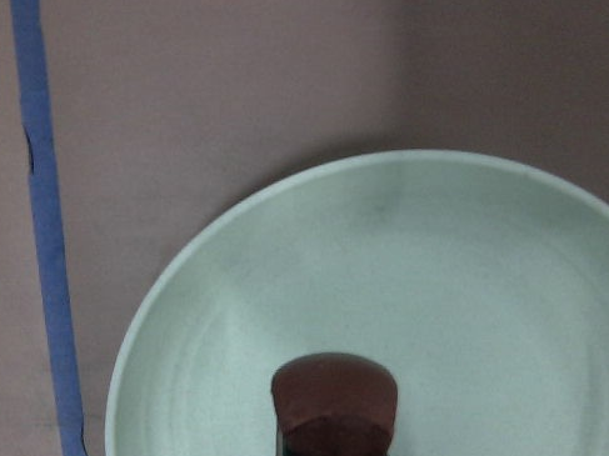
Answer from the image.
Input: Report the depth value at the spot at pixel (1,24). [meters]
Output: 0.190 m
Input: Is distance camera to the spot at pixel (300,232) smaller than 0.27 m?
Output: yes
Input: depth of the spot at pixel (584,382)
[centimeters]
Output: 20.4 cm
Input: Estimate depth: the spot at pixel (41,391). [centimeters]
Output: 21.3 cm
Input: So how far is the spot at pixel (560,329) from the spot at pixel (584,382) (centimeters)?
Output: 2.2 cm
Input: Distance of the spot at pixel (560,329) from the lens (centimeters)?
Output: 20.1 cm
